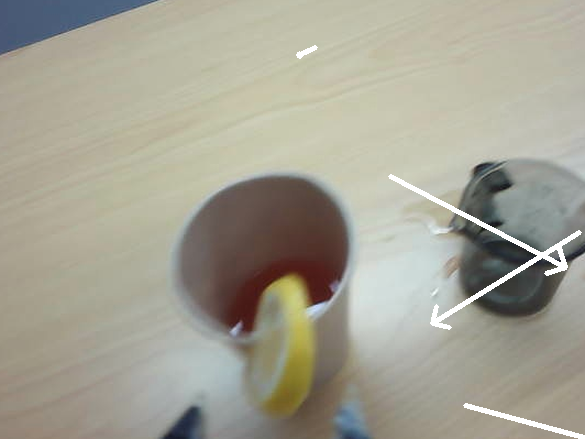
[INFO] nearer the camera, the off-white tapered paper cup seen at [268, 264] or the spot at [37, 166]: the off-white tapered paper cup seen at [268, 264]
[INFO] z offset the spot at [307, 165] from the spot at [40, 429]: 7.7 centimeters
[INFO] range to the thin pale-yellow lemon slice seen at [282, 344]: 15.8 centimeters
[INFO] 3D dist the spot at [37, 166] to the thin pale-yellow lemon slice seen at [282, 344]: 31.0 centimeters
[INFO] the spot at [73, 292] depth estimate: 31.4 centimeters
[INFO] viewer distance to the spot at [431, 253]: 28.5 centimeters
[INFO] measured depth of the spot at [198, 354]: 27.4 centimeters
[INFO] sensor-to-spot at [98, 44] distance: 47.8 centimeters
